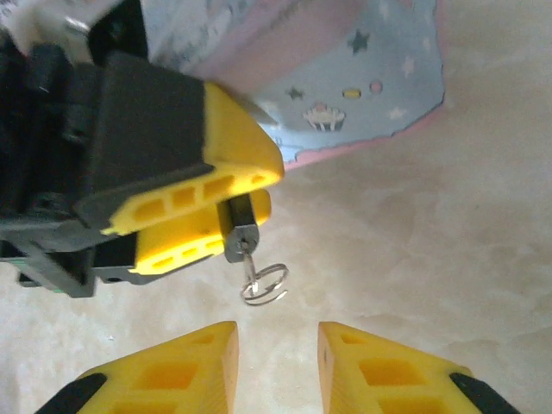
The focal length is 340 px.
Q: how far left or right do the fingers have to go to be in line with the padlock
(in centimetres) Return JSON. Positive means right.
A: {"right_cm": -1.3}
Q: Which vertical adjustment, up or down in the camera picture, aims the jaws straight at the tin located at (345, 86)? Return JSON.
A: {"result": "up"}
Q: How far ahead of the fingertips, in the direction they point, is the tin? (in centimetres) Return JSON.
A: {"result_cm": 5.5}
Q: Which way to the tin from the tool tip, left or right? Return JSON.
A: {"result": "right"}
